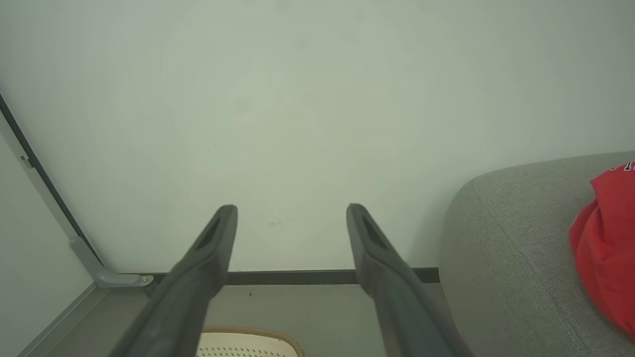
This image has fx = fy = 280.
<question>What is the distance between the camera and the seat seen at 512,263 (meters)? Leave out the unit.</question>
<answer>0.314</answer>
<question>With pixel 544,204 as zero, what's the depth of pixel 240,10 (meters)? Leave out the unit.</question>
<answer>0.154</answer>
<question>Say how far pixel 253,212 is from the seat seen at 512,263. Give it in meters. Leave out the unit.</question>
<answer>0.529</answer>
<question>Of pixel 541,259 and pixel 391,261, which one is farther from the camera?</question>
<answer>pixel 541,259</answer>
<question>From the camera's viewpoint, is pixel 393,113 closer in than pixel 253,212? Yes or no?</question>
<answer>Yes.</answer>
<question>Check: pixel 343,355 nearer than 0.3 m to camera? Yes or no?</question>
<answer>No.</answer>
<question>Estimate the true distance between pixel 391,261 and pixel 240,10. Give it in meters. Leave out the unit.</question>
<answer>0.553</answer>
